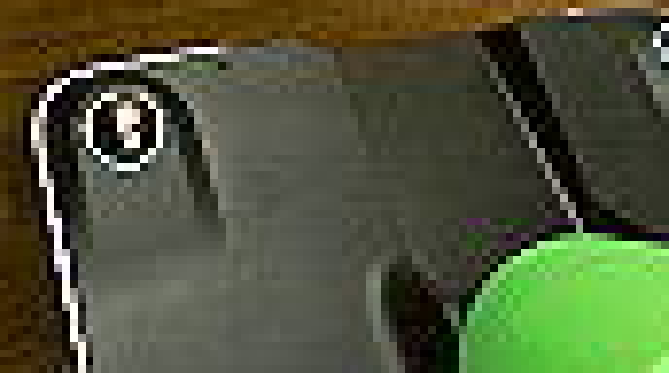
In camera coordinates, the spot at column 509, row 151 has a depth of 63.1 centimetres.
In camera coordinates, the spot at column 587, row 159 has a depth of 61.3 centimetres.
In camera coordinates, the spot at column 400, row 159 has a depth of 59.5 centimetres.
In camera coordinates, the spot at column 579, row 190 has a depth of 60.9 centimetres.
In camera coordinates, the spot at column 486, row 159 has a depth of 62.1 centimetres.
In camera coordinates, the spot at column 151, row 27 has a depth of 75.9 centimetres.
